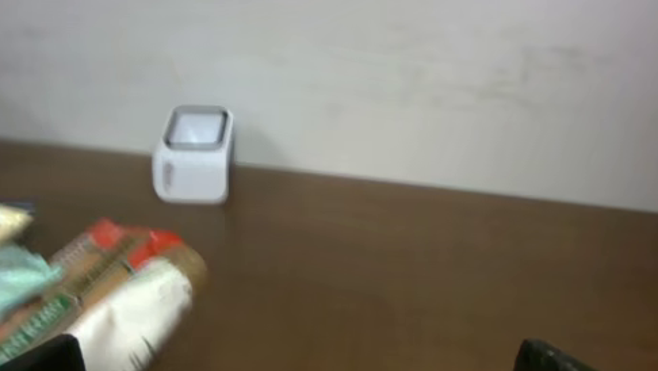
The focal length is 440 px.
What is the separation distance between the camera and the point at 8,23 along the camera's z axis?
0.620 metres

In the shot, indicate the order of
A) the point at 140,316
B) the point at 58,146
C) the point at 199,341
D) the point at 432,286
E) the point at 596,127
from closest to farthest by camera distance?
the point at 140,316
the point at 199,341
the point at 432,286
the point at 596,127
the point at 58,146

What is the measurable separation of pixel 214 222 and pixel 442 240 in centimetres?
26.0

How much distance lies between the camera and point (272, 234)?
0.488m

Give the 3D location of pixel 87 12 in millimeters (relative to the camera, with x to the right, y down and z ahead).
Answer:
(-341, -244, 599)

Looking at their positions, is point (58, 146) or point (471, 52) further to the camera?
point (58, 146)

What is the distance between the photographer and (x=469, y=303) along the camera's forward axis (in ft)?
1.325

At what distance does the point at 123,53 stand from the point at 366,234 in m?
0.433

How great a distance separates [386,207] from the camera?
56.8cm

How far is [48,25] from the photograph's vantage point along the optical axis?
61.3cm

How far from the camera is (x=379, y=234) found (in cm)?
50.6

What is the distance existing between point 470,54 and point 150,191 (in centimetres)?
44.1

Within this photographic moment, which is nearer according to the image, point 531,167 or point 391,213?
point 391,213

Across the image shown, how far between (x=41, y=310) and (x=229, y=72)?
1.326ft

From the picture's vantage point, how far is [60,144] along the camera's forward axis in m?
0.689

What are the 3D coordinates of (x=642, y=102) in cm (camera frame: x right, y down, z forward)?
(37.7, -10.0, 55.8)

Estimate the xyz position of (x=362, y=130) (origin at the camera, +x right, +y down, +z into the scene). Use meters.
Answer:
(0.045, -0.075, 0.617)

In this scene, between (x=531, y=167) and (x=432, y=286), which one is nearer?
(x=432, y=286)

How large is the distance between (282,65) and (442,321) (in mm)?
387

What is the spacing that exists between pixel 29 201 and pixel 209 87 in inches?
10.89

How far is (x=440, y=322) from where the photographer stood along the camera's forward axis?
0.377m

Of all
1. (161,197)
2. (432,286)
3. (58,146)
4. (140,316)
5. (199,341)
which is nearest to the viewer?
(140,316)

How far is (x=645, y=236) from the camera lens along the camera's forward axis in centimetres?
54.9
